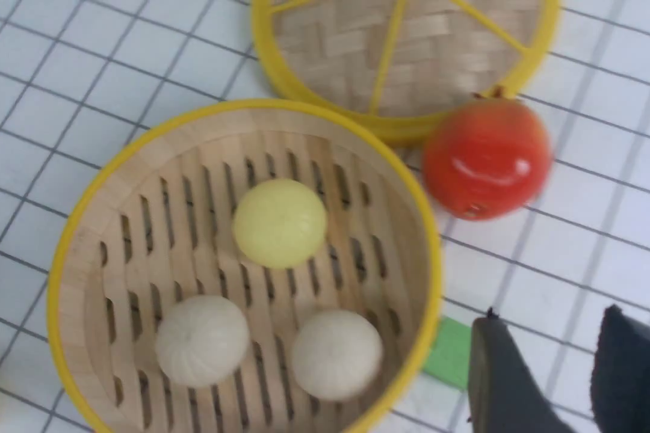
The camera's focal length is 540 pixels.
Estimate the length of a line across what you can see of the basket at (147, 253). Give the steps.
Physical span: about 22.0 cm
Edge pixels: (52, 266), (440, 266)
Span in pixels = 440 - 52 = 388 px
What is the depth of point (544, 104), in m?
0.39
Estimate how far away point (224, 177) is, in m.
0.37
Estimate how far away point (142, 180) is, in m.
0.36
